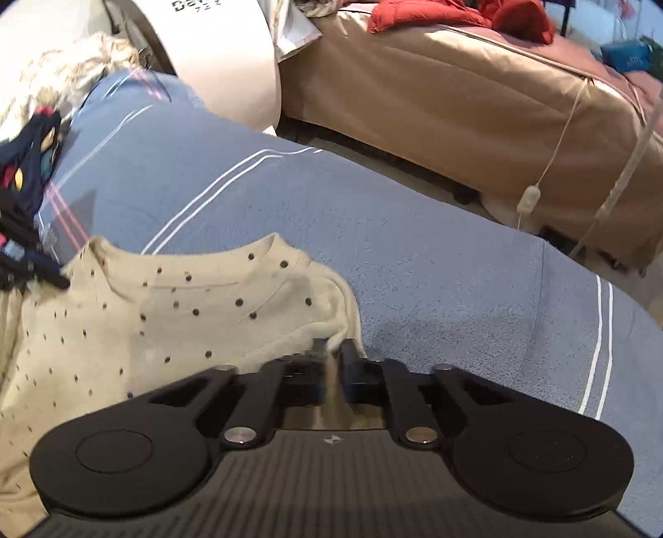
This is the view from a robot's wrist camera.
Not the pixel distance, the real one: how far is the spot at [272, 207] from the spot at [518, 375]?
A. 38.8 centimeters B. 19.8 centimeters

B

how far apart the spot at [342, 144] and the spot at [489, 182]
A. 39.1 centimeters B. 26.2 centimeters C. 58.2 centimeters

C

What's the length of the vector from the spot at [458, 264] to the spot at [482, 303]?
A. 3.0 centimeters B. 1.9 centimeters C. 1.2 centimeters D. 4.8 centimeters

A

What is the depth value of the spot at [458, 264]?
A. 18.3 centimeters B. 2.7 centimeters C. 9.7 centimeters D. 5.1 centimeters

A

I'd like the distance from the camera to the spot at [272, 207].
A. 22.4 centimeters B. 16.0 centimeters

A

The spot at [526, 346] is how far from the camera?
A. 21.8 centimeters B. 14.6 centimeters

B

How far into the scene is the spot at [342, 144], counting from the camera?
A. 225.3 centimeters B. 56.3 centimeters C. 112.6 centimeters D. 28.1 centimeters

C

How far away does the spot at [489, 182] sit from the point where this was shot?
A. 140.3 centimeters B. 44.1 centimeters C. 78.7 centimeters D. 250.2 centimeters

C

